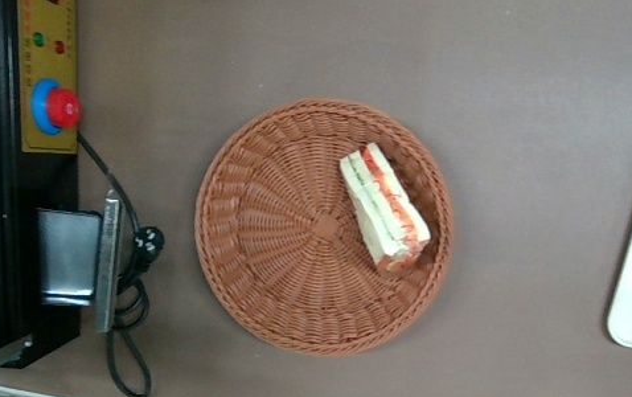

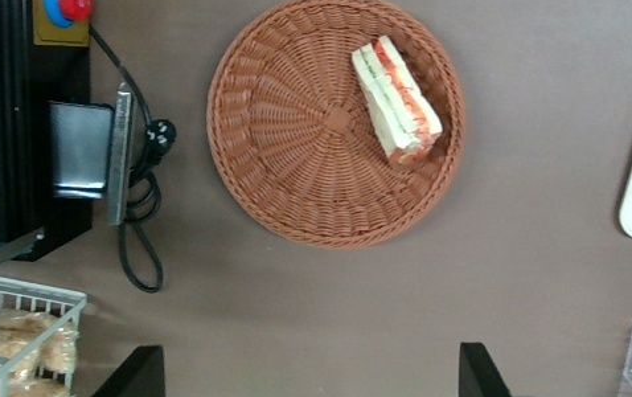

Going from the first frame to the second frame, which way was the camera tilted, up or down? down
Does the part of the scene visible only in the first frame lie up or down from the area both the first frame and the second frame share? up
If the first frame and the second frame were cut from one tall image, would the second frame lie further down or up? down
